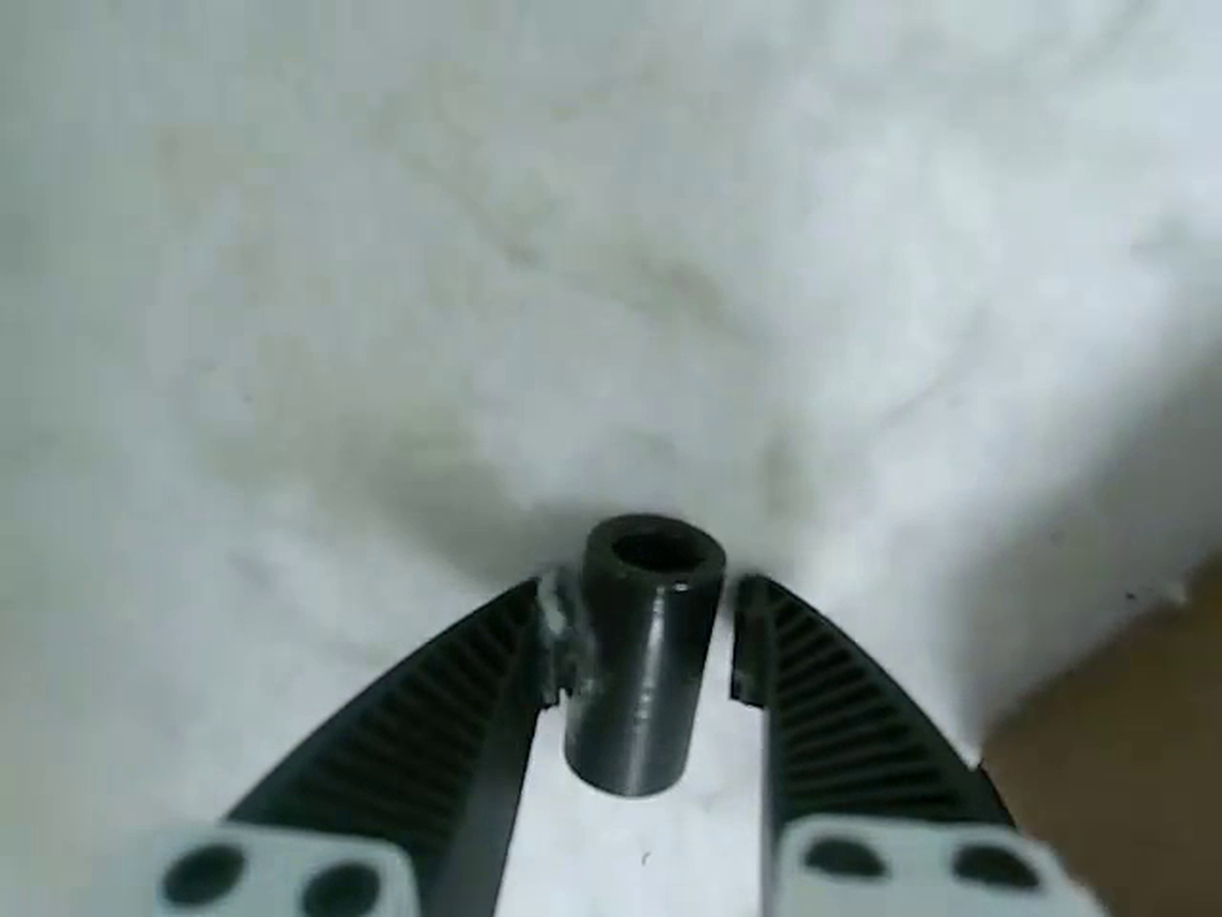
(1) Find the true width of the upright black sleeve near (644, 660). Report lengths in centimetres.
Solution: about 1.9 cm
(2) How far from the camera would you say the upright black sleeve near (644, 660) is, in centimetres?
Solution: about 11.6 cm
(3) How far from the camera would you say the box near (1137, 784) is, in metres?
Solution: about 0.114 m
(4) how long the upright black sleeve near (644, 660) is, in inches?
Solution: about 1.6 in
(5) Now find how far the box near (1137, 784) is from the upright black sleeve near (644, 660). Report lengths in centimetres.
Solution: about 6.7 cm
